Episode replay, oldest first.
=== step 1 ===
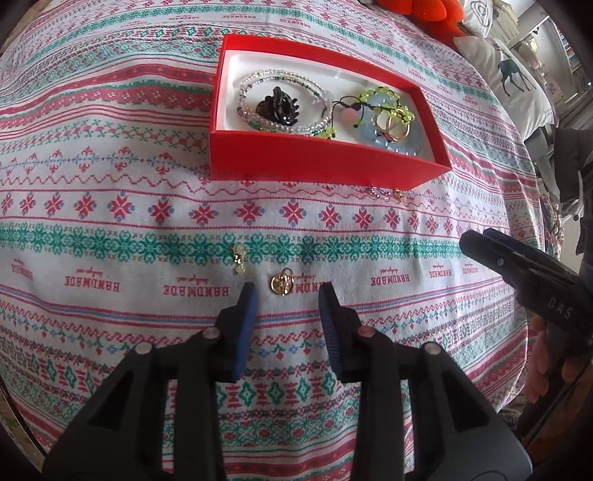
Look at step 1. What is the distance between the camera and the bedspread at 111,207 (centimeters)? 11.1 centimetres
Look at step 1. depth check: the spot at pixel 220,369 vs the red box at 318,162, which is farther the red box at 318,162
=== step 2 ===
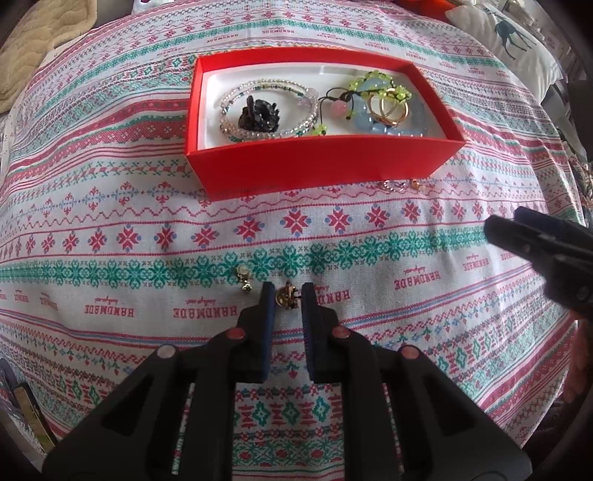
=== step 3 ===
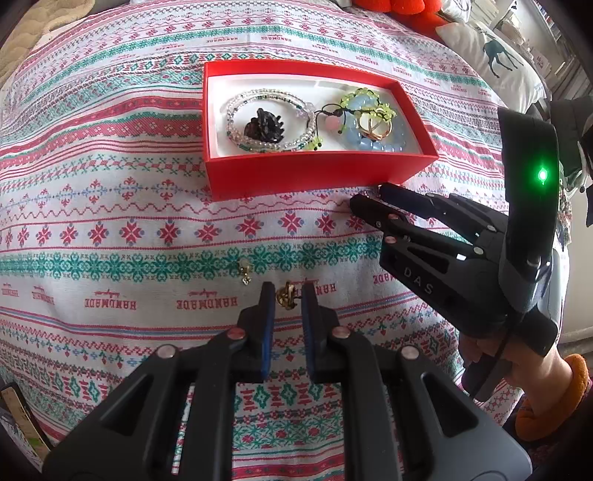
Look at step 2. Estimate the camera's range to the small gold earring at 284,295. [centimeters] 13.2 centimetres
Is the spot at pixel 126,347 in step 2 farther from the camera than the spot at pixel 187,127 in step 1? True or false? false
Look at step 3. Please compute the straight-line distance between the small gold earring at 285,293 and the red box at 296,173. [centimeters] 8.0 centimetres
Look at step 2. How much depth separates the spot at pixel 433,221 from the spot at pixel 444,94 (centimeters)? 6.1 centimetres
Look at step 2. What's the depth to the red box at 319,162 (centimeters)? 12.7 centimetres
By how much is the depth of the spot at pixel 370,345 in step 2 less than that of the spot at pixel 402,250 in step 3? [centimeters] 3.6 centimetres
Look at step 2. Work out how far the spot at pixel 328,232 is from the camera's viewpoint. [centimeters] 14.5 centimetres
